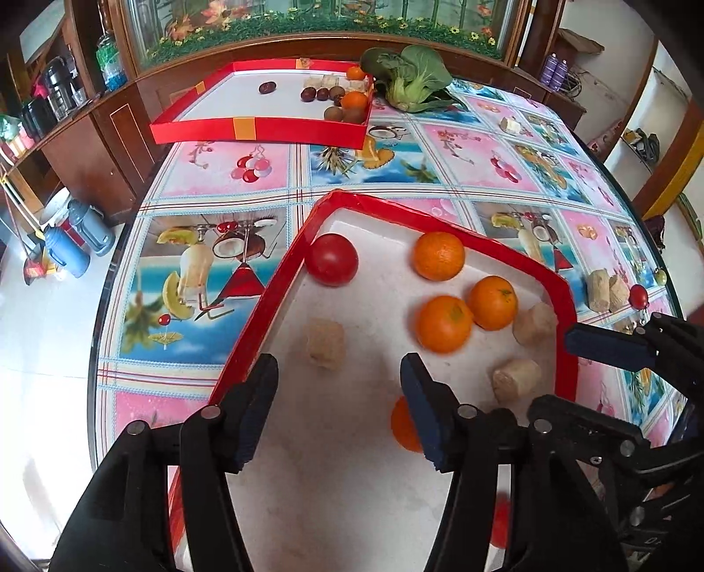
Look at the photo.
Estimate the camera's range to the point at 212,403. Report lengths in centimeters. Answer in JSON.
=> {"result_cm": 11.3}
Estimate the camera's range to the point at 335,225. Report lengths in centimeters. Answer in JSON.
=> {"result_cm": 19.5}
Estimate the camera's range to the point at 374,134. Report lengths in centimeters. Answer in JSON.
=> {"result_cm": 27.2}
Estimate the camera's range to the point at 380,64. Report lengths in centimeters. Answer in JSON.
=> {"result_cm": 25.7}
